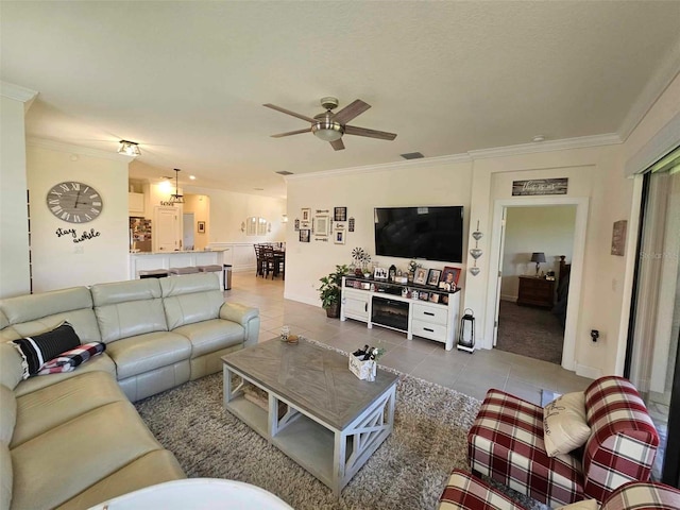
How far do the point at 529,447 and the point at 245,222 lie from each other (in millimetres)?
9566

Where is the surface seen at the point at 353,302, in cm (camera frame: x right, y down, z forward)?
(22, 80, 491)

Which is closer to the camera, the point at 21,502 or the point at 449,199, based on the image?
the point at 21,502

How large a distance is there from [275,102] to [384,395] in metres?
2.63

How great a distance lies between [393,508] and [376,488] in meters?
0.14

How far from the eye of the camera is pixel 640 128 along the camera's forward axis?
2502 millimetres

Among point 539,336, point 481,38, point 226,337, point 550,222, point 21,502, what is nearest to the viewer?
point 21,502

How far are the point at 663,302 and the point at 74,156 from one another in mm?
6997

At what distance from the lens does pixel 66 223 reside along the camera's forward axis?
14.5 ft

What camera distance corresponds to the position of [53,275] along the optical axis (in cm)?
440

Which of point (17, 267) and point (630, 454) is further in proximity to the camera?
point (17, 267)

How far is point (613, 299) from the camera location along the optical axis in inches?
111

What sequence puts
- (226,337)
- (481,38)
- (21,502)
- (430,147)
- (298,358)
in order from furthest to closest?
(430,147)
(226,337)
(298,358)
(481,38)
(21,502)

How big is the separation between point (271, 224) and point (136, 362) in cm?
874

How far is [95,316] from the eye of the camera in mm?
2617

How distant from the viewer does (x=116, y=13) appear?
5.28 feet

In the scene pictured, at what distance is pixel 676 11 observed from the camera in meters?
1.43

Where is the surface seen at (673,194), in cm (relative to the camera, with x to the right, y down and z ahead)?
(232, -42, 202)

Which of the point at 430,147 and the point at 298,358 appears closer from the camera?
the point at 298,358

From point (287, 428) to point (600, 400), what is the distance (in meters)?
1.95

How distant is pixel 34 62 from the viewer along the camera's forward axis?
2.13m

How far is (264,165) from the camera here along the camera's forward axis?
521cm

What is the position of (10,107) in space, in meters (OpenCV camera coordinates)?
(-2.89, -1.29, 2.54)
